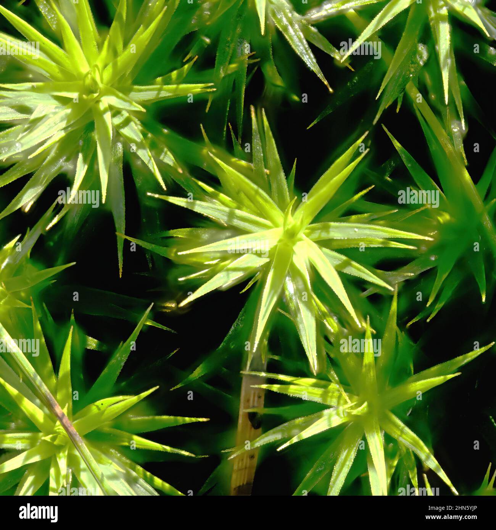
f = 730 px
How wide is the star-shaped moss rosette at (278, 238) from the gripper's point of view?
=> around 0.015m
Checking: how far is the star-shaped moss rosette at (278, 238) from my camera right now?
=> around 0.036m
